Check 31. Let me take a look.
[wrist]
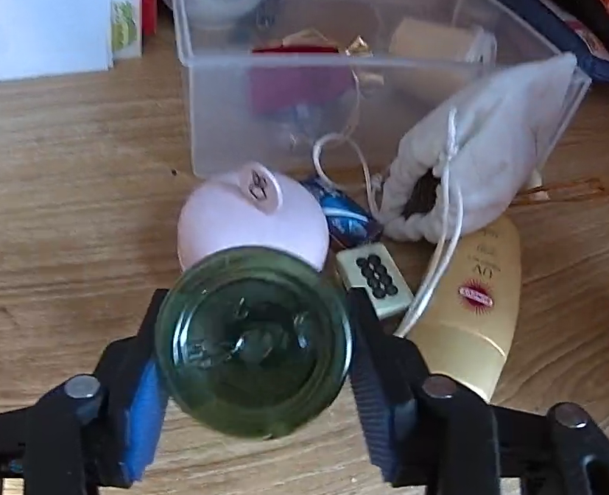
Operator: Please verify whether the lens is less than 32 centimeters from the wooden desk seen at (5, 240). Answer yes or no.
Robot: Yes.
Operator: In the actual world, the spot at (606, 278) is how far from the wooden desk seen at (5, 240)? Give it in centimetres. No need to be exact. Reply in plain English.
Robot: It comes to 34 centimeters.
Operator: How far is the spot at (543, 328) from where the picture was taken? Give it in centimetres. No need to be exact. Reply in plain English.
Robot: The depth is 21 centimeters.
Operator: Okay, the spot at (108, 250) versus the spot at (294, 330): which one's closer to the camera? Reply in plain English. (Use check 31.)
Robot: The spot at (294, 330) is closer.
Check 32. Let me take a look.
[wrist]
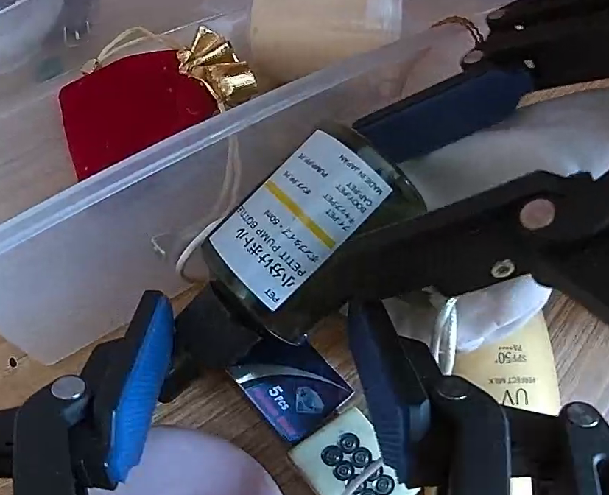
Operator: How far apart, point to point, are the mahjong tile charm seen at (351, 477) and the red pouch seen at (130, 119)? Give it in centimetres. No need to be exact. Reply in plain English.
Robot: About 16 centimeters.
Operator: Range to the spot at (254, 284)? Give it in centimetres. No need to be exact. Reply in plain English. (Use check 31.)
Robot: 10 centimeters, roughly.
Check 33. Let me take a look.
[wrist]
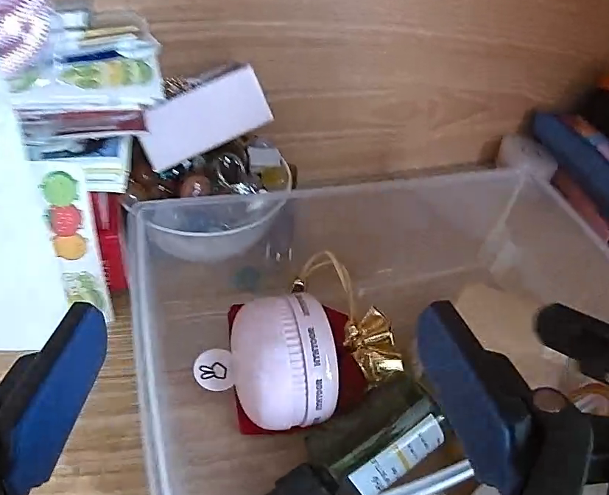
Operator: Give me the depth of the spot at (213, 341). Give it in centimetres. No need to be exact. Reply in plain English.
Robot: Roughly 25 centimeters.
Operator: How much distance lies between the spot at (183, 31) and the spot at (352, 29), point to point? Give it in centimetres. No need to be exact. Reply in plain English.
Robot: I get 12 centimeters.
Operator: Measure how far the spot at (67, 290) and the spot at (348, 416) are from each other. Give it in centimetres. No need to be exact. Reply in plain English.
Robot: My estimate is 15 centimeters.
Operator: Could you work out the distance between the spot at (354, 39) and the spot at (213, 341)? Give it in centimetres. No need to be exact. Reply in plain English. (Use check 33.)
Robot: Roughly 23 centimeters in a straight line.
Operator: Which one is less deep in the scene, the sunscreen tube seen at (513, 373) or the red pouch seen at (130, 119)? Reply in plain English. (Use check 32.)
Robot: The sunscreen tube, I think.
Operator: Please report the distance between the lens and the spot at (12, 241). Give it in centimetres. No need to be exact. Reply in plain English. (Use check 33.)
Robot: Around 18 centimeters.
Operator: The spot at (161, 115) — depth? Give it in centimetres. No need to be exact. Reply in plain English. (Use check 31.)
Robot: Depth: 26 centimeters.
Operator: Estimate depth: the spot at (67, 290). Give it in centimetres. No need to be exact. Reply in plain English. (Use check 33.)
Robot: 21 centimeters from the camera.
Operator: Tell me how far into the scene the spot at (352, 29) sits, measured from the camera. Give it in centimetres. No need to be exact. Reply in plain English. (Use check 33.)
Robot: I'd say 30 centimeters.
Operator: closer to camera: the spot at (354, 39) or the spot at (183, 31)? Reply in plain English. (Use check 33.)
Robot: Closer: the spot at (183, 31)
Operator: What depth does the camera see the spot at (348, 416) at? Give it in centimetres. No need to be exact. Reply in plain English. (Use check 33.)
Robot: Roughly 18 centimeters from the viewpoint.
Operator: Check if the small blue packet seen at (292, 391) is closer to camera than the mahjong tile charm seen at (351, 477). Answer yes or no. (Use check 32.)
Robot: No.
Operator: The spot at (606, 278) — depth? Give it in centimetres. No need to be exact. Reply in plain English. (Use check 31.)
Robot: 24 centimeters.
